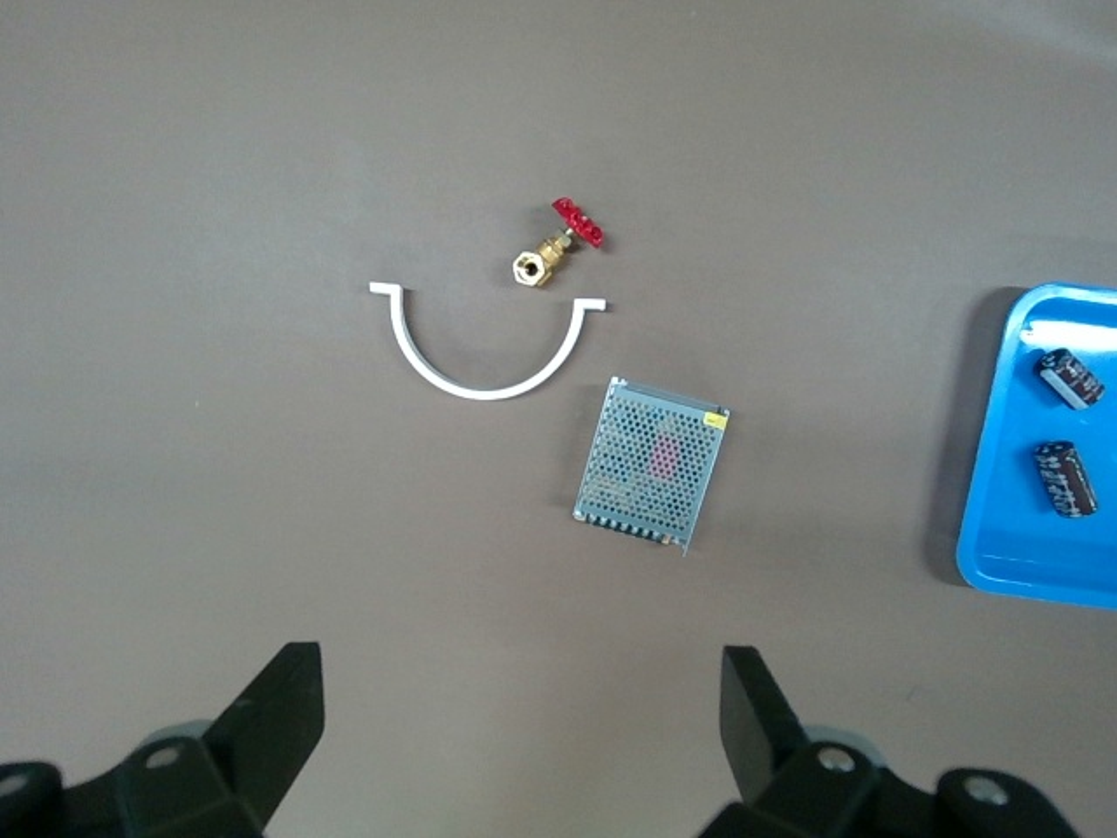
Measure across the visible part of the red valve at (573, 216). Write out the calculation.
True span ≈ 4.8 cm
Edges: (557, 200), (600, 243)
Span in the image = √((600 − 557)² + (243 − 200)²) = 61 px
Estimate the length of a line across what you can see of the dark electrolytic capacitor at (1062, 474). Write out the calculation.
True span ≈ 6.5 cm
Edges: (1050, 443), (1079, 515)
Span in the image = √((1079 − 1050)² + (515 − 443)²) = 78 px
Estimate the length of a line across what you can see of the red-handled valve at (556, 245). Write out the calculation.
True span ≈ 7.4 cm
Edges: (520, 282), (585, 216)
Span in the image = √((585 − 520)² + (282 − 216)²) = 93 px
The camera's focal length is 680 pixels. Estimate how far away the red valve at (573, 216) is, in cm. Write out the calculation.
Depth = focal length × true span / span in the image = 680 × 4.8 / 61 = 53.5 cm
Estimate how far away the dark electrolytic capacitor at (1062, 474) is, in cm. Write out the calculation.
Depth = focal length × true span / span in the image = 680 × 6.5 / 78 = 56.7 cm
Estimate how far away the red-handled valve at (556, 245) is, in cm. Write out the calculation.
Depth = focal length × true span / span in the image = 680 × 7.4 / 93 = 54.1 cm
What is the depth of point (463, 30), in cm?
55.6
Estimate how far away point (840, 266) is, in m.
0.572
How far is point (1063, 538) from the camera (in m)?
0.595
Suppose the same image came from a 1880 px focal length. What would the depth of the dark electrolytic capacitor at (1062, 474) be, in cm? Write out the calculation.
Depth = focal length × true span / span in the image = 1880 × 6.5 / 78 = 156.7 cm
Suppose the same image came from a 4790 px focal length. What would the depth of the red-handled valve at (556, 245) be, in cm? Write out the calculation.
Depth = focal length × true span / span in the image = 4790 × 7.4 / 93 = 381.1 cm
